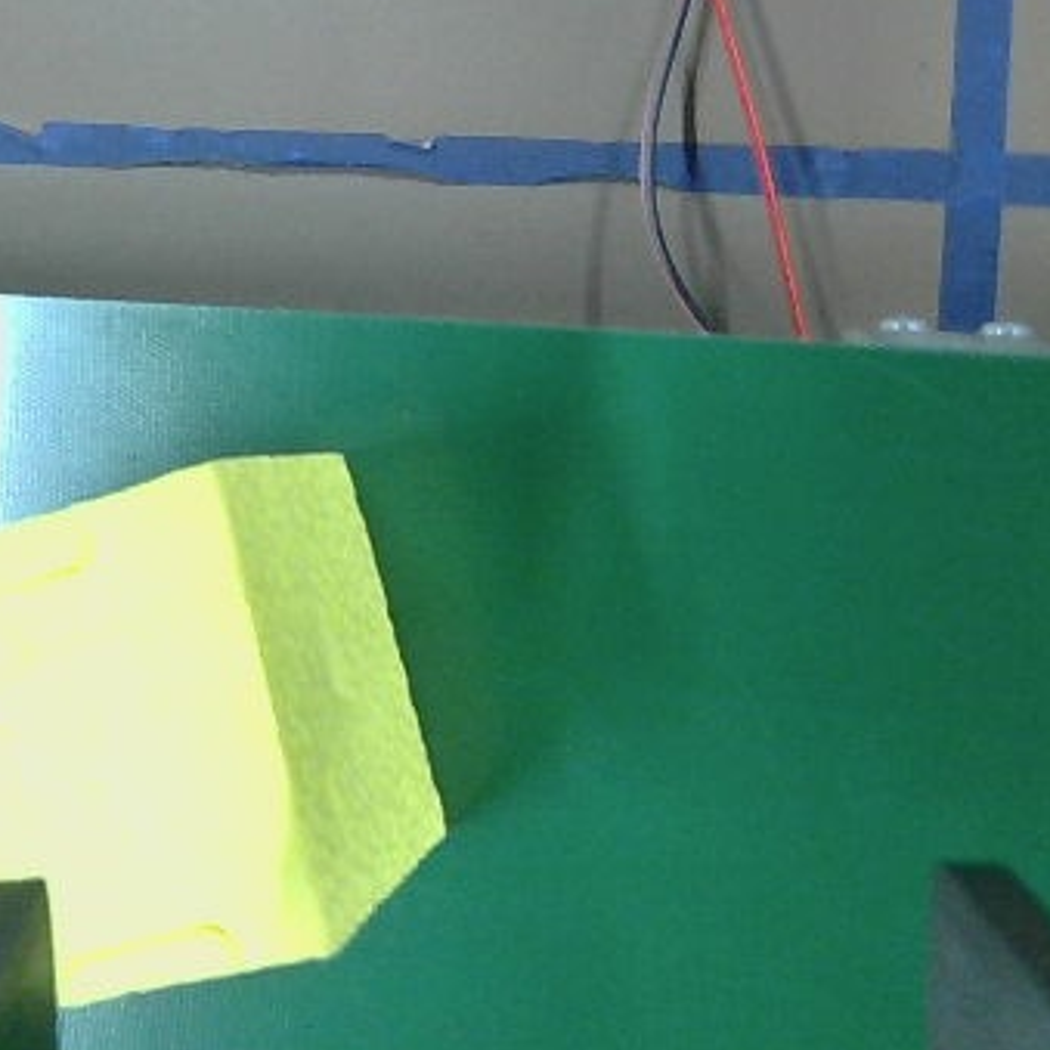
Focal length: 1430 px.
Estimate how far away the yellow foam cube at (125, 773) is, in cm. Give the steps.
Actual span ≈ 5.6 cm
Edge pixels: (69, 508), (171, 987)
Span in the image = sqrt((171 - 69)^2 + (987 - 508)^2) = 490 px
Distance from the camera = focal length * actual span / span in the image = 1430 * 5.6 / 490 = 16.3 cm
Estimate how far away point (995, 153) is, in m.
0.274
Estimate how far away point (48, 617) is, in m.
0.173
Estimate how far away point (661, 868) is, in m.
0.205
